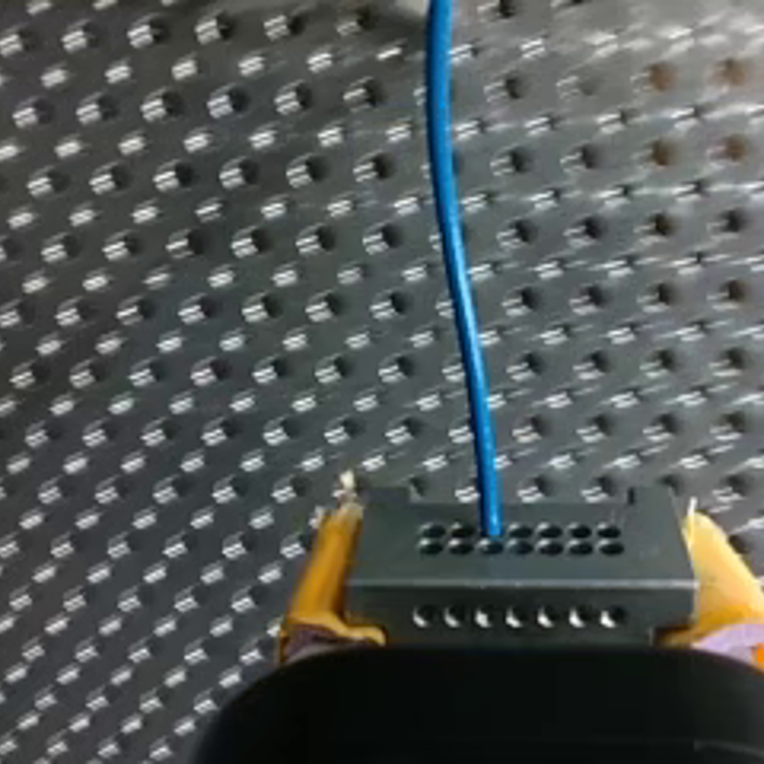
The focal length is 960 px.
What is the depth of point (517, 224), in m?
0.278
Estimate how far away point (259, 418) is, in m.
0.303
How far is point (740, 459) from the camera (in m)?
0.289
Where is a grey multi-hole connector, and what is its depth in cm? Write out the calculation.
Pixel: (584, 574)
Endpoints: (354, 566), (689, 566)
Span in the image = 689 - 354 = 335 px
Real span ≈ 3.9 cm
Distance from the camera = focal length * real span / span in the image = 960 * 3.9 / 335 = 11.2 cm
